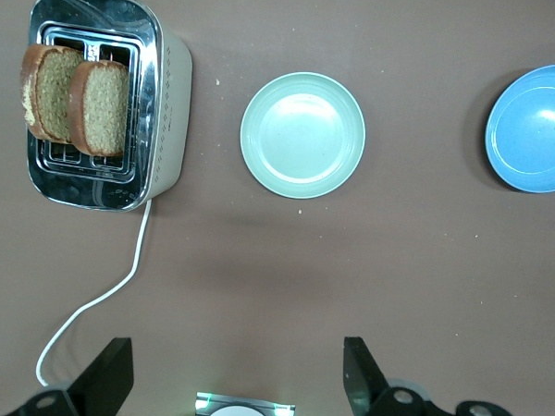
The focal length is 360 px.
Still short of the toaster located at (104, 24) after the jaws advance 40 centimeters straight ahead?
no
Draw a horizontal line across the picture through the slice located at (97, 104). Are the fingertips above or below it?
below
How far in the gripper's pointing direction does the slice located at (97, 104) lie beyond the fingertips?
238 millimeters
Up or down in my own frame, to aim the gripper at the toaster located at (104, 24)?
up
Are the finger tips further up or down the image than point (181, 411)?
up
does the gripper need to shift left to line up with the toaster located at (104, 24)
yes
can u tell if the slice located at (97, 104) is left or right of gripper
left
